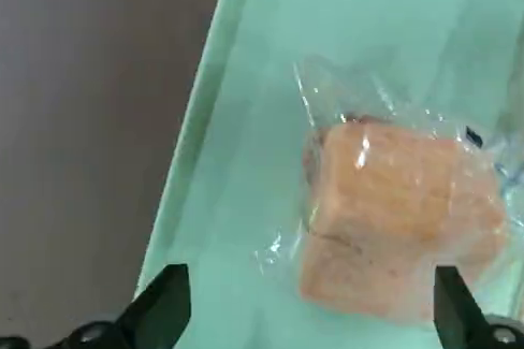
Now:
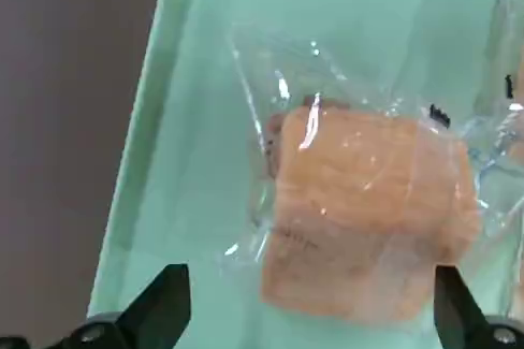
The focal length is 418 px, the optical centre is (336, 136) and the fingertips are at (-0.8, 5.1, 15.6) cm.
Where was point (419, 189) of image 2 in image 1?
[453, 202]
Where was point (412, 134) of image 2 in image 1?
[453, 153]
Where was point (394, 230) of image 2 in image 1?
[429, 238]
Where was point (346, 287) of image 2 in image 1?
[384, 288]
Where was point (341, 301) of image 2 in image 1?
[379, 300]
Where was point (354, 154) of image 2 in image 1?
[397, 169]
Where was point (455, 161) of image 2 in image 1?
[487, 178]
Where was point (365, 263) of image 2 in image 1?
[402, 267]
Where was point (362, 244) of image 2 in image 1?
[400, 250]
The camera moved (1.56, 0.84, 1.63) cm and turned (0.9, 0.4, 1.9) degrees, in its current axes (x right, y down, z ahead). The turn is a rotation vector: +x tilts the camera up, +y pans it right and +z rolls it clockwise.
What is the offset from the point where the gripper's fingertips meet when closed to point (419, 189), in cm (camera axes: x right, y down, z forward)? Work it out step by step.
Match in image 1: (453, 202)
Lens distortion: small
Corrected for the turn = (453, 202) rotated by (-0.9, -0.4, -1.9) degrees = (452, 205)
Shift in x = 452 - 419 = 33 px
Pixels from centre = 452 - 336 = 116 px
Depth = (focal length * move right - pixels from centre * move ahead) / shift = (418 * 1.56 - 116 * 1.63) / 33 = (652.08 - 189.08) / 33 = 463 / 33 = 14.0 cm
Right of the camera = (x - centre x) * depth / focal length = (419 - 336) * 14.0 / 418 = 2.8 cm
Down from the camera = (y - centre y) * depth / focal length = (189 - 136) * 14.0 / 418 = 1.8 cm
From the fingertips = (right, down, depth) - fingertips = (2.8, 1.8, 14.0) - (-0.8, 5.1, 15.6) = (3.6, -3.3, -1.6) cm
Between the fingers? no
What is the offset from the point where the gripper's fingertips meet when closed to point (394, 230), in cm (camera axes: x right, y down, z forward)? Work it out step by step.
Match in image 1: (429, 238)
Lens distortion: small
Corrected for the turn = (429, 238) rotated by (-0.9, -0.4, -1.9) degrees = (430, 242)
Shift in x = 430 - 394 = 36 px
Pixels from centre = 430 - 336 = 94 px
Depth = (focal length * move right - pixels from centre * move ahead) / shift = (418 * 1.56 - 94 * 1.63) / 36 = (652.08 - 153.22) / 36 = 498.86 / 36 = 13.9 cm
Right of the camera = (x - centre x) * depth / focal length = (394 - 336) * 13.9 / 418 = 1.9 cm
Down from the camera = (y - centre y) * depth / focal length = (230 - 136) * 13.9 / 418 = 3.1 cm
From the fingertips = (right, down, depth) - fingertips = (1.9, 3.1, 13.9) - (-0.8, 5.1, 15.6) = (2.7, -2.0, -1.7) cm
Between the fingers? no
